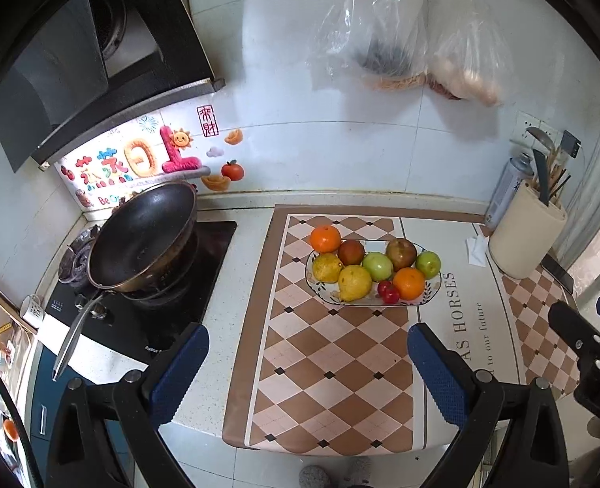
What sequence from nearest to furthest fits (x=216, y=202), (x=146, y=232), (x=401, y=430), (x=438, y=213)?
(x=401, y=430) < (x=146, y=232) < (x=438, y=213) < (x=216, y=202)

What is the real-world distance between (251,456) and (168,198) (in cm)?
111.7

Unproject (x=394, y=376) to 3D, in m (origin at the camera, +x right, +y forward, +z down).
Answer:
(0.155, 0.336, 0.219)

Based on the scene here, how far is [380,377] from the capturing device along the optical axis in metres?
0.339

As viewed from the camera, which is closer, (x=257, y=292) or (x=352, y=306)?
(x=352, y=306)

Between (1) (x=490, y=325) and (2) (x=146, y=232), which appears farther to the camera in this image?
(2) (x=146, y=232)

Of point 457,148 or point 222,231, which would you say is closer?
point 457,148

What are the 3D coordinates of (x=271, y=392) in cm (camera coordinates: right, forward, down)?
(-4.7, 34.0, 24.1)

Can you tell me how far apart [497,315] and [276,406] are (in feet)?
1.543

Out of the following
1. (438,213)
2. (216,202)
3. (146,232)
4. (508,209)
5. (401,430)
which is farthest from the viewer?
(216,202)

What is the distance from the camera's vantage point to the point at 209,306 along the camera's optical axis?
460 millimetres

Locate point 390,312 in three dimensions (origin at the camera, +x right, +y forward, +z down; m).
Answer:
(0.168, 0.416, 0.127)

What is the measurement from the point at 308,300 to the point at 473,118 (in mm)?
543

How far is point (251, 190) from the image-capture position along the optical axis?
2.068ft

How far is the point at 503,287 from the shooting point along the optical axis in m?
0.408

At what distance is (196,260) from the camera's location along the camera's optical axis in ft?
1.774

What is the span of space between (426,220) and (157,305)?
68.7cm

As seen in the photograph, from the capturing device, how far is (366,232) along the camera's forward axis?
557 millimetres

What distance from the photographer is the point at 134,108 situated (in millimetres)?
353

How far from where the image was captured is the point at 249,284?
489 mm

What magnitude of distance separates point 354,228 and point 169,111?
1.760ft

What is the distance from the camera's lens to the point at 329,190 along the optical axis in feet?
1.986

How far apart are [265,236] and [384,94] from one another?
1.369ft
